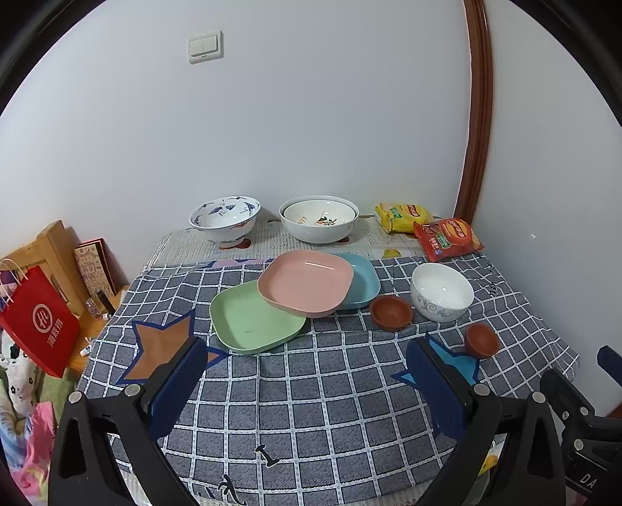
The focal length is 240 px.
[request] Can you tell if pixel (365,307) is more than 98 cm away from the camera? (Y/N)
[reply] N
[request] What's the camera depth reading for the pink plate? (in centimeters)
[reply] The depth is 40.6 cm.
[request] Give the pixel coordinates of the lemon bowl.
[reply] I'd need a view that shows the lemon bowl, and this one doesn't.
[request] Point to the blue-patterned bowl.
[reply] (226,218)
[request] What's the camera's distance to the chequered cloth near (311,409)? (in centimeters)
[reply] Close to 26.6 cm.
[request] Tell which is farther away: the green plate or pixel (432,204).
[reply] Pixel (432,204) is further away.
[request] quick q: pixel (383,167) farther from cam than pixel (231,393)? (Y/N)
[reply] Y
